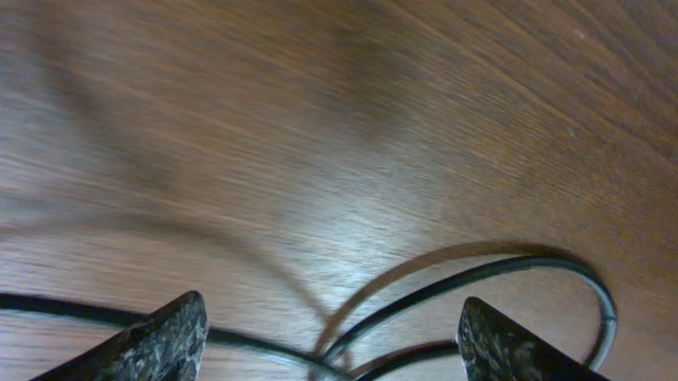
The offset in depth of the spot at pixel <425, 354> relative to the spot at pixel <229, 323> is 1.6 inches.
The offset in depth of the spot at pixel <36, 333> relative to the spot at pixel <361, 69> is 1.0 inches.
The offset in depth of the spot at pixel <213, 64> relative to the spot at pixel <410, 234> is -1.8 inches.
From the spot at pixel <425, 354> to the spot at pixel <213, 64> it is 6.6 inches.
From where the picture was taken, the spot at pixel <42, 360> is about 5.1 inches away.
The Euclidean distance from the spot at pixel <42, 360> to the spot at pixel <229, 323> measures 2.7 inches.
